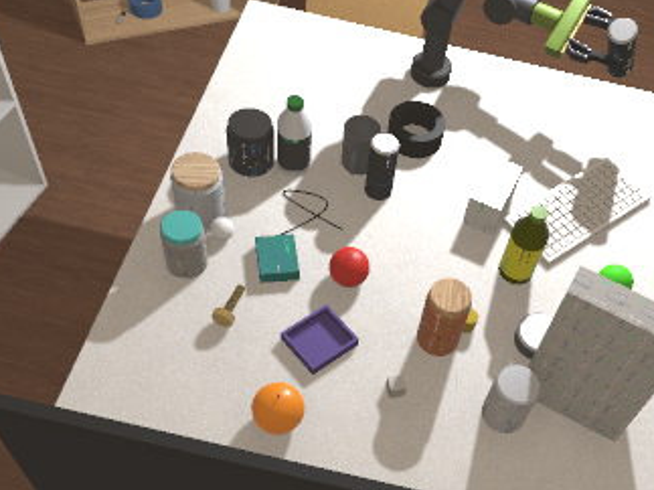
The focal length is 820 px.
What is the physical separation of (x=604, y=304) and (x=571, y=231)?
1.556 ft

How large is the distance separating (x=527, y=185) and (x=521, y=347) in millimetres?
403

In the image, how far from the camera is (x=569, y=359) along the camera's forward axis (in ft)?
4.032

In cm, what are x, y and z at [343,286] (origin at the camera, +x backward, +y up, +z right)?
(-146.7, -7.5, 2.9)

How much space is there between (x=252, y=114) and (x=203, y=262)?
12.16 inches

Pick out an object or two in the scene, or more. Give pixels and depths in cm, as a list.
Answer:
- bottle [525,248]: 142.3 cm
- can [622,45]: 152.9 cm
- jar [444,316]: 130.7 cm

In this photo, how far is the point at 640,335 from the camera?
1.108 m

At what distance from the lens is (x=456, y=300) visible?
4.288 feet

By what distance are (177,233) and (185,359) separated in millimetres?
208

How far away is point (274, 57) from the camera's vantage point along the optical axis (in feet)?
6.053

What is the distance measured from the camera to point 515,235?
1.427 meters

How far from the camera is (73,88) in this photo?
2784 mm

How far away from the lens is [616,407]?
1.249m

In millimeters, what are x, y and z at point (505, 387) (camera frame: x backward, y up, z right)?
(-1246, -222, 277)

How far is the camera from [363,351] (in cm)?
140.2
